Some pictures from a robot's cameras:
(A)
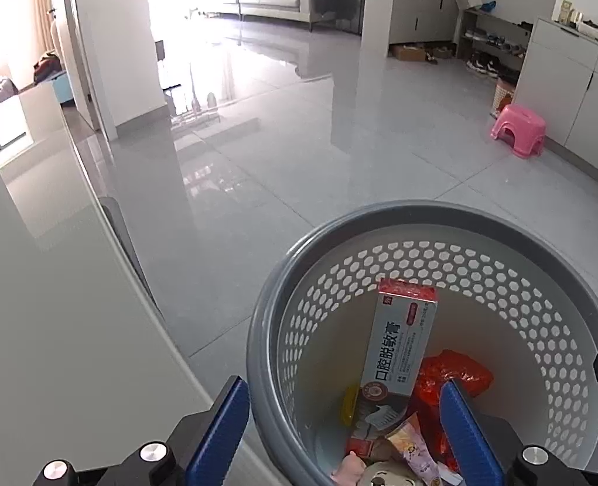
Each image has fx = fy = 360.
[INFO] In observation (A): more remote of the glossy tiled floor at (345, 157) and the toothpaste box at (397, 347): the glossy tiled floor
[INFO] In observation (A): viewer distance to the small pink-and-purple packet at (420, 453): 1 ft
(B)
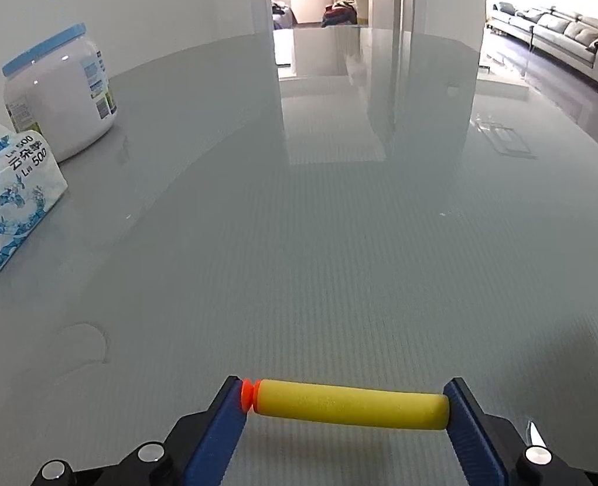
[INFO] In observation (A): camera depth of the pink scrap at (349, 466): 1 ft
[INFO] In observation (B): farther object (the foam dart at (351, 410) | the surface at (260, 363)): the surface at (260, 363)
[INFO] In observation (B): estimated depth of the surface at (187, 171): 1 ft
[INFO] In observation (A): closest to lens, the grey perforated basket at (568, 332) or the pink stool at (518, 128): the grey perforated basket
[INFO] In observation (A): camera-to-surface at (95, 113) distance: 7 ft
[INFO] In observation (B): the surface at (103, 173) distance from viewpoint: 1 ft
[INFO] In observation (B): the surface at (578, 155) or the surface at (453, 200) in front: the surface at (453, 200)
